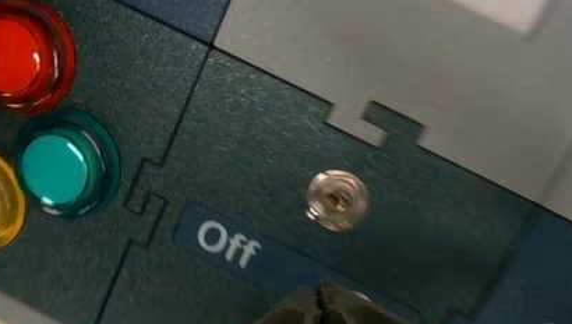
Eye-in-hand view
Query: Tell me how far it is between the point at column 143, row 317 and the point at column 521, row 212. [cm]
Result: 11.5 centimeters.
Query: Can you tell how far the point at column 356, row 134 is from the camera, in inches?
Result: 6.4 inches.
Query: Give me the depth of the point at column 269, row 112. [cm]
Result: 16.5 centimeters.
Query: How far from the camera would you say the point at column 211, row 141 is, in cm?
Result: 16.9 centimeters.
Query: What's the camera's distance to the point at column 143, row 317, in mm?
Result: 181 millimeters.
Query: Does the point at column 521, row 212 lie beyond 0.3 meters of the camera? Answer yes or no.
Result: No.
